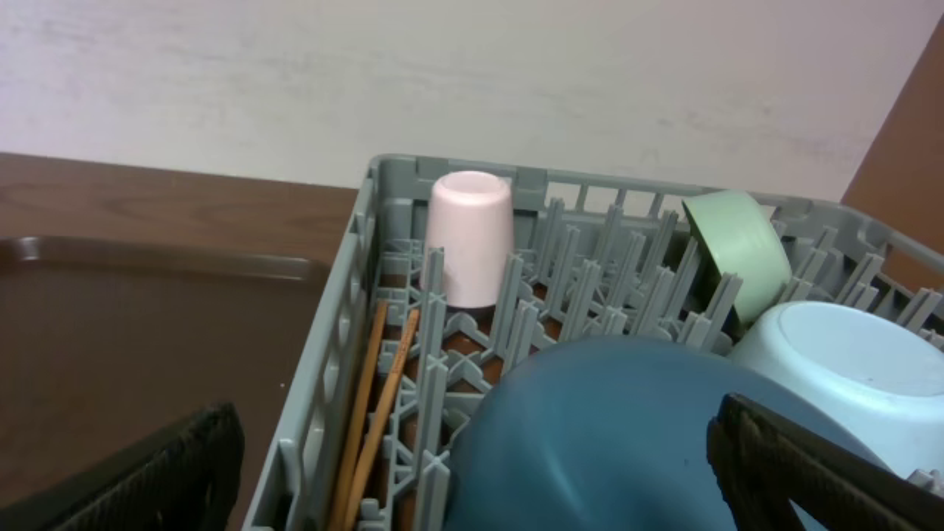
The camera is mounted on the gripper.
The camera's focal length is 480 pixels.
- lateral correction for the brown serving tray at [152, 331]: Left.
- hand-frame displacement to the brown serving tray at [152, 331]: Left by 22.8 cm, down by 11.5 cm, forward by 21.7 cm.
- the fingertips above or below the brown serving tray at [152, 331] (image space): Below.
